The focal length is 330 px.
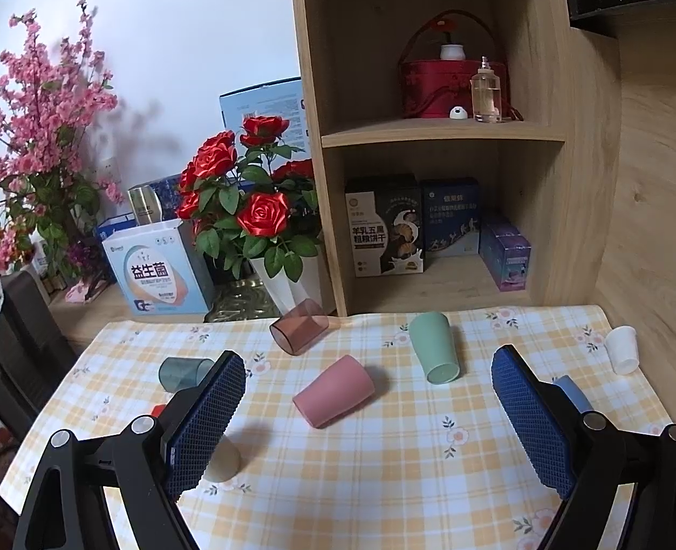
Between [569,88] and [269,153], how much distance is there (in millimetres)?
526

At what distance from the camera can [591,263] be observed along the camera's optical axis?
0.53m

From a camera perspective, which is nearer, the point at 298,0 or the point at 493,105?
the point at 298,0

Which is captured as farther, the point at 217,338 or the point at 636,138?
the point at 217,338

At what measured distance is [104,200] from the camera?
991 millimetres

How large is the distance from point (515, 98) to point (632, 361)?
58.4 cm

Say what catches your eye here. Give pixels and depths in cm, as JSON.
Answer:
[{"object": "small white cup", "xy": [622, 349], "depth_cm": 38.9}]

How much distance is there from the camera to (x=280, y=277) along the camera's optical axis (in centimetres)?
61.4

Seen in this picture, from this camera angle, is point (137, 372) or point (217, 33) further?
point (217, 33)

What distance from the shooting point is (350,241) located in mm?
779

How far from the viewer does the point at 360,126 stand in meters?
0.56

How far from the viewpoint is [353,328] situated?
634 millimetres

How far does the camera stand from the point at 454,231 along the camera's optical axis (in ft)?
2.72

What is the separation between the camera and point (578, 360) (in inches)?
17.84

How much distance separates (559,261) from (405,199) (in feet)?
1.19

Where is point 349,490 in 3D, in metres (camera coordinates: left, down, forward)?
(-0.010, 0.269, 0.355)

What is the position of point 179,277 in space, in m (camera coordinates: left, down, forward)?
(0.390, 0.009, 0.754)

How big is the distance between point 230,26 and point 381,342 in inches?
34.59
